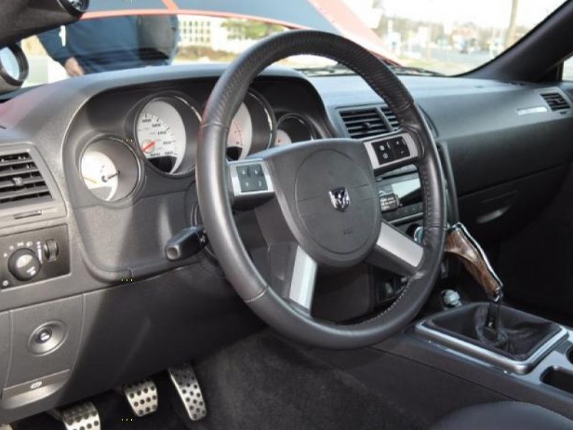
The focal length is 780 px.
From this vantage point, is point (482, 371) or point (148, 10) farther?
point (148, 10)

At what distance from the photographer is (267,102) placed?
1.95 meters

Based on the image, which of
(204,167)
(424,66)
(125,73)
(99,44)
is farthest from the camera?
(424,66)

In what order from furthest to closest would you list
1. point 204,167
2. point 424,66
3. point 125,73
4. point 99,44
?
point 424,66
point 99,44
point 125,73
point 204,167

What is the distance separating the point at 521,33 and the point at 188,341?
205cm

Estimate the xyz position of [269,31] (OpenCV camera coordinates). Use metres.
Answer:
(-0.04, -0.43, 1.85)

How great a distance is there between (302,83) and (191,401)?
998 millimetres

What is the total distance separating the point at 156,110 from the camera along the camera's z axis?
1806 millimetres

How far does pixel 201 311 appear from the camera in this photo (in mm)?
1968

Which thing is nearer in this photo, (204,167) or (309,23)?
(204,167)

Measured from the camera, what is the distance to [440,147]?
8.09 ft

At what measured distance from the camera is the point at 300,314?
1.49m

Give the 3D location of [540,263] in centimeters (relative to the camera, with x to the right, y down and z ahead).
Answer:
(108, 21, 327)

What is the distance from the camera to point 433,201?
1809 mm

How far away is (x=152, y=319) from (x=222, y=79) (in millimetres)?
680

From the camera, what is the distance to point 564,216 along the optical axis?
10.7 ft

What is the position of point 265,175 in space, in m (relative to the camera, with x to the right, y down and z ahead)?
(-0.04, -0.08, 1.52)

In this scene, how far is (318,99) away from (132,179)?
1.90 feet

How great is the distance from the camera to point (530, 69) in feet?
11.0

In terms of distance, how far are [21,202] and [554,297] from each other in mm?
2371

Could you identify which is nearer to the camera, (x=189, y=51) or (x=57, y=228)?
(x=57, y=228)

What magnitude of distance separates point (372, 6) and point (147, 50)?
0.82m

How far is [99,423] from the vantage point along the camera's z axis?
2.21 m
